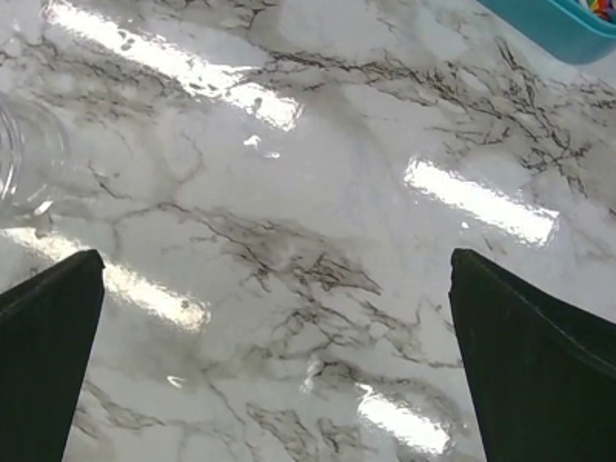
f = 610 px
Question: distance from the spot at (297, 99) to the spot at (492, 282) (cm)?
Answer: 24.2 centimetres

Question: I'd like the distance from the camera to the spot at (131, 336). Measure in cm.
Answer: 35.8 centimetres

Question: Check whether the distance from the camera to the spot at (492, 282) is below 20 centimetres. Reply YES or NO.
Answer: YES

Question: Estimate how far from the lens the spot at (297, 99) is. Measure in cm.
Answer: 34.2 centimetres

Question: Depth estimate for the spot at (131, 164), please. Measure in cm.
Answer: 35.3 centimetres

Question: Find the distance between the spot at (485, 87) and the camera. Measure in cm.
Answer: 33.1 centimetres

Question: From where this photo was taken, how far away is the spot at (421, 134) (cm)?
Answer: 33.6 centimetres

